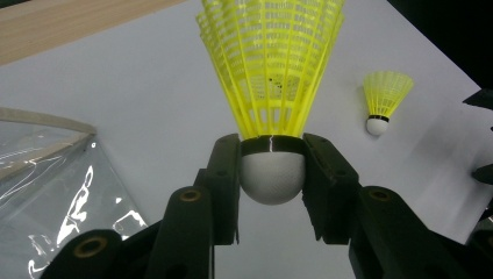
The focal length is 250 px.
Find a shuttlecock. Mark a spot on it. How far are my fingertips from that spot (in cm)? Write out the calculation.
Where the fingertips would meet: pixel (268, 156), depth ≈ 11.4 cm
Shuttlecock: pixel (387, 85), depth ≈ 33.4 cm
Forward = object depth − fingertip depth = 33.4 − 11.4 = 22.0 cm
Right of the fingertips ≈ 17.8 cm
Down from the fingertips ≈ -8.0 cm
Distance = √(forward² + right² + down²) = √(22.0² + 17.8² + (-8.0)²) = 29.4 cm
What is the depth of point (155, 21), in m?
0.340
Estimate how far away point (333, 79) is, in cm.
37.8
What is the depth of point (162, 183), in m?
0.269
